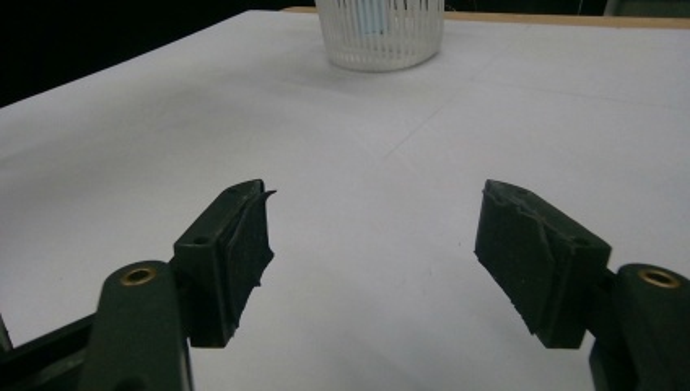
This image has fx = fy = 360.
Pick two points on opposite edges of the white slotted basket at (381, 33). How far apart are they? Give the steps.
Physical size ~ 11.6 cm
Edge pixels: (324, 35), (441, 35)
Apparent size = 441 - 324 = 117 px
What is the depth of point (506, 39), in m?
0.360
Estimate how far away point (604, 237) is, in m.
0.166
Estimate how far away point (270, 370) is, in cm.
14.3
